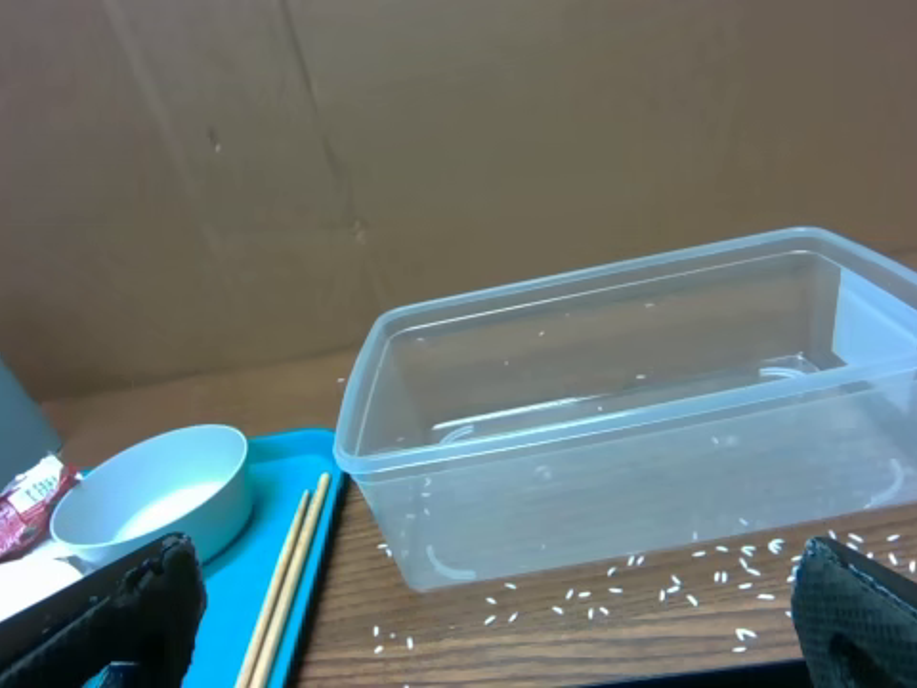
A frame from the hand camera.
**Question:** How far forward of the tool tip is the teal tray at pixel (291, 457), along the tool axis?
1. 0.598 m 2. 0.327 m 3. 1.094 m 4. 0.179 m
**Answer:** 2

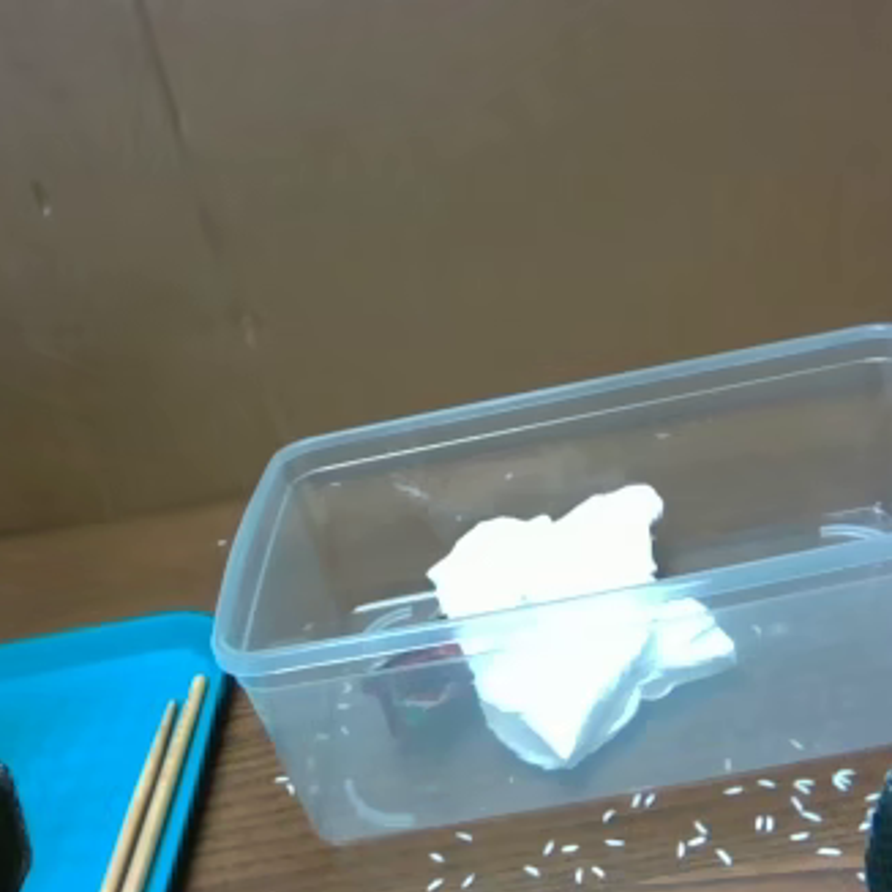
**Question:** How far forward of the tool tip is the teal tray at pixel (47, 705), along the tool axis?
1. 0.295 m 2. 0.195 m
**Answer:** 1

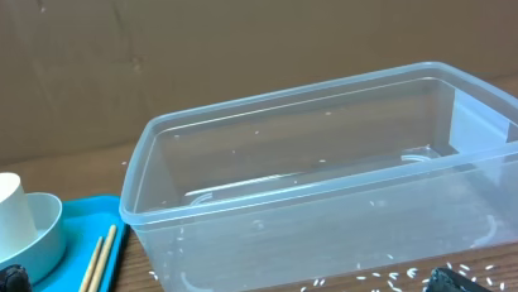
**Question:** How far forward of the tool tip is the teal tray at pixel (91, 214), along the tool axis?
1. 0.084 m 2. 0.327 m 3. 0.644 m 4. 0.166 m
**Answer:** 2

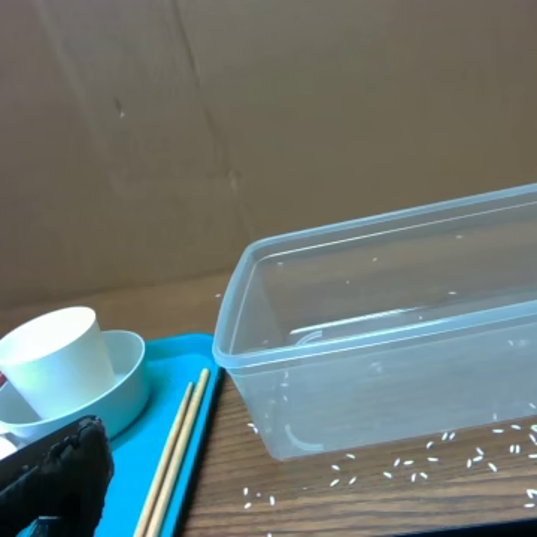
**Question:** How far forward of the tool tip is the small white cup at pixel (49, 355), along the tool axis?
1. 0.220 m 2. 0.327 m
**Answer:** 1

